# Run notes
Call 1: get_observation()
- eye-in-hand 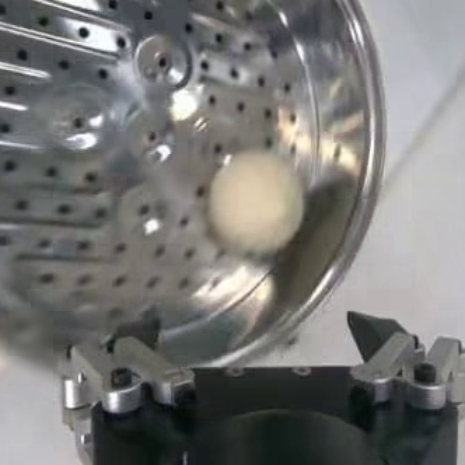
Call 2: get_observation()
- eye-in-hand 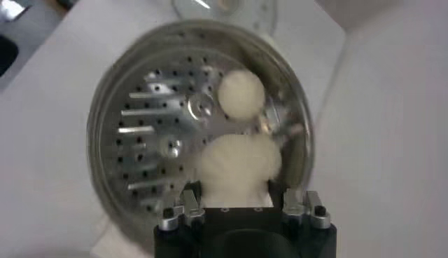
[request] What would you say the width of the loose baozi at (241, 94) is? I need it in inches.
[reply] 2.8
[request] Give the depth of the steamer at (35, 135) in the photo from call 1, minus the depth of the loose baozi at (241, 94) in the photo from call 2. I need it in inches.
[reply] -1.9
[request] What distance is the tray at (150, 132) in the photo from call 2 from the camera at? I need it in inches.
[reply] 12.4
